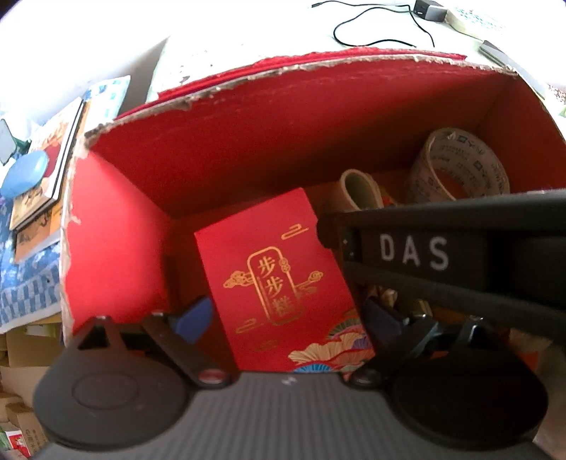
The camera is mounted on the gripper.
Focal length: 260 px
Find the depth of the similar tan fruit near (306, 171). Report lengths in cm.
This photo doesn't show any similar tan fruit.
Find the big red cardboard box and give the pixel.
(247, 134)
